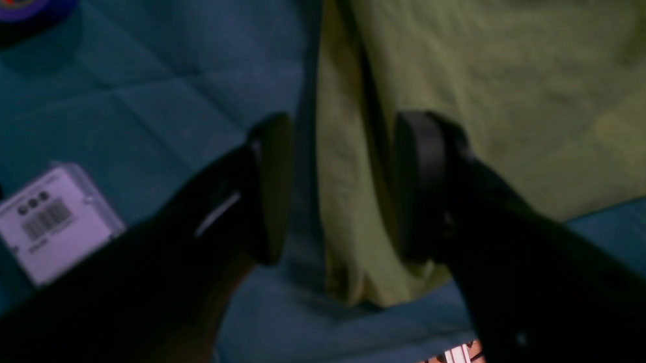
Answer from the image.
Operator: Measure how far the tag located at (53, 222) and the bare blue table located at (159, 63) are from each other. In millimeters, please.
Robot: 101 mm
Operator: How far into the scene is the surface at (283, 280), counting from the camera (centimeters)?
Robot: 21.0 cm
